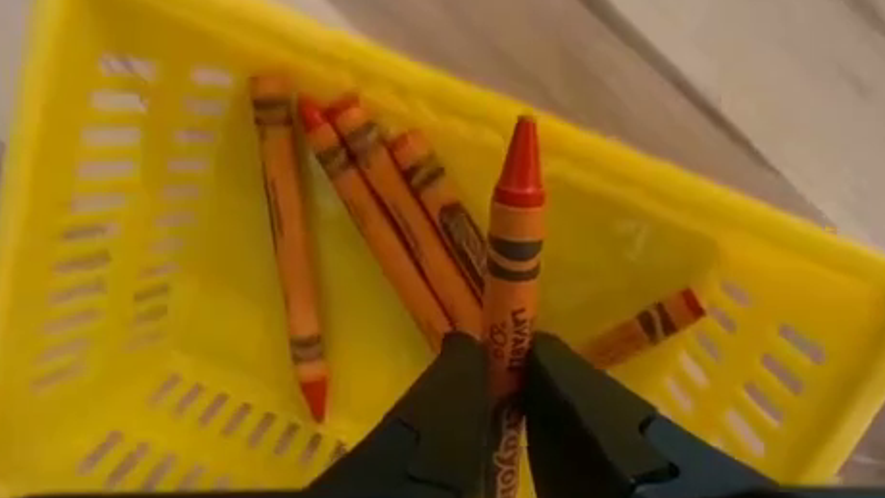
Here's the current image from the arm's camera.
Which is closer to the end-of-arm tool, the yellow basket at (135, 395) or the reddish-orange crayon at (674, 312)?
Pretty sure it's the reddish-orange crayon.
tcp to the orange crayon at (268, 89) along the approach axis, how far
No need to be exact.
55 millimeters ahead.
Is the orange crayon at (268, 89) further left than the gripper is? (yes/no)
yes
